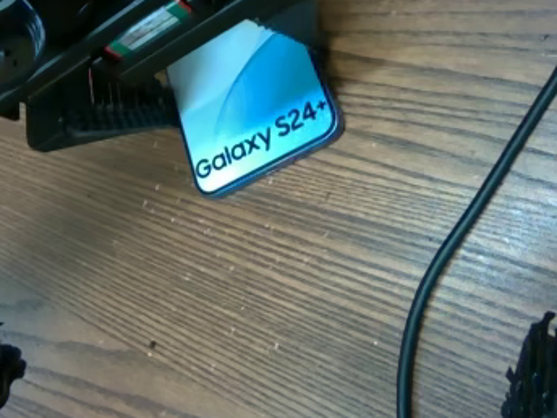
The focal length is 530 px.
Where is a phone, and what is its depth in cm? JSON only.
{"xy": [259, 115], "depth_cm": 23.3}
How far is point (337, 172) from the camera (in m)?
0.219
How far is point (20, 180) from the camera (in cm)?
32.2
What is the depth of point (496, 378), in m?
0.178
